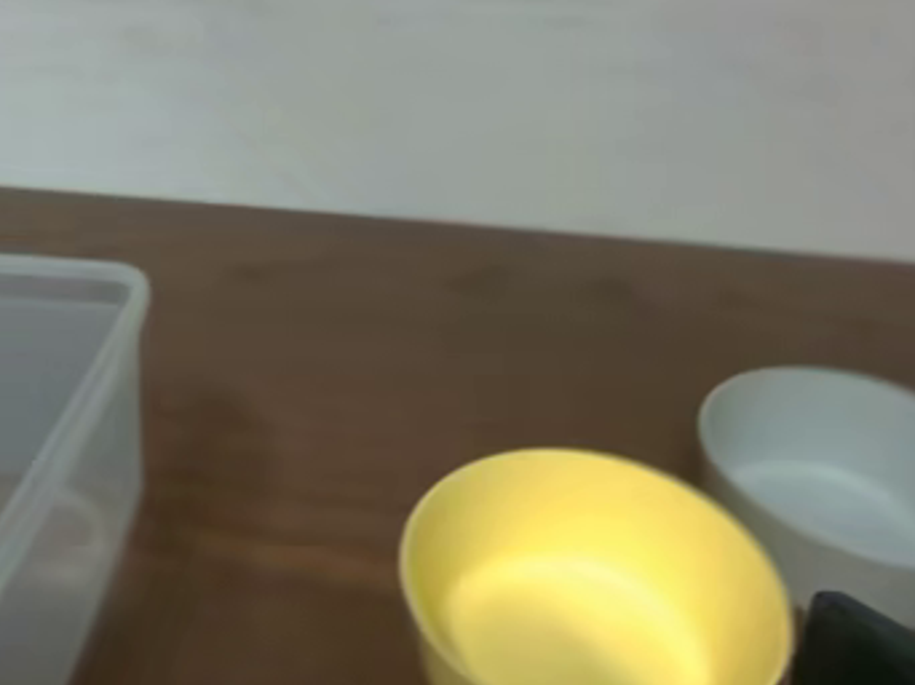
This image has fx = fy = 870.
Question: Should a rope on the container at pixel (x=894, y=507) be pulled leftwards to centre it in the frame? Answer in JSON.
Answer: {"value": "yes"}

Question: If the container at pixel (x=894, y=507) were pushed directly away from the centre of the photo, which way would it move in the image, right or left? Answer in JSON.
Answer: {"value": "right"}

